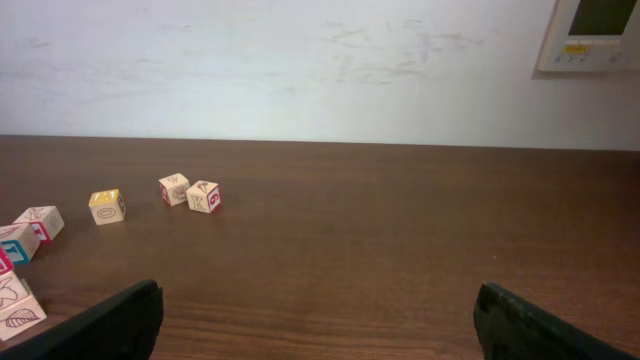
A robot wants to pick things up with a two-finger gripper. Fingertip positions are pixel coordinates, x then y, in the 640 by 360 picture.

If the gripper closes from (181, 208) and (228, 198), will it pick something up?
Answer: Yes

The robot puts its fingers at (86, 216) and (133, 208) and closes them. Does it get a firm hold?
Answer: Yes

